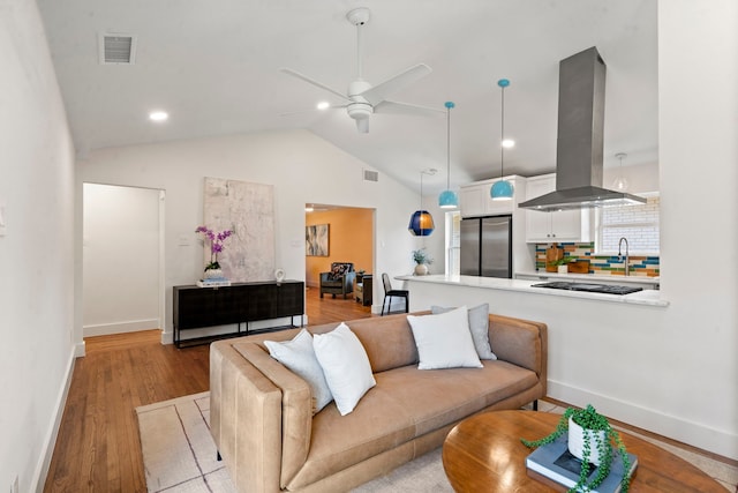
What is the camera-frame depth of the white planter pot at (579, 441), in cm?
147.2
